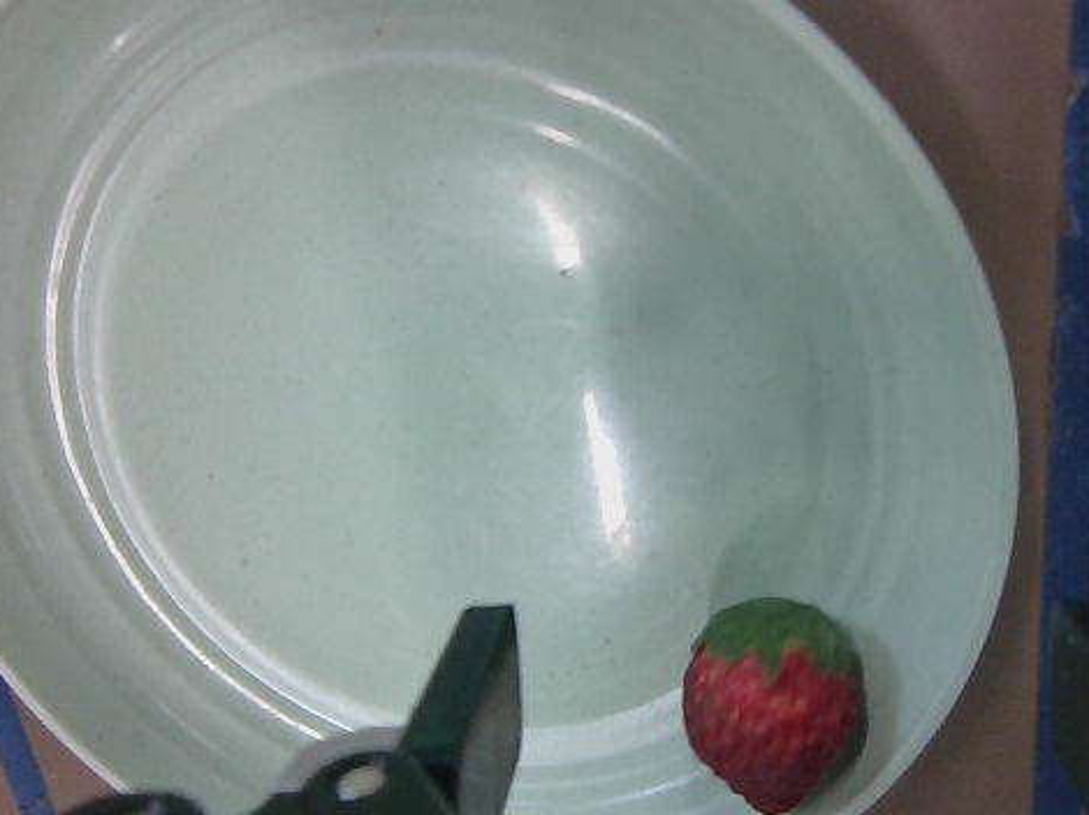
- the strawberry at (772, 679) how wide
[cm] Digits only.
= 3.5
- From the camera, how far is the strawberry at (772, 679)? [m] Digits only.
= 0.189
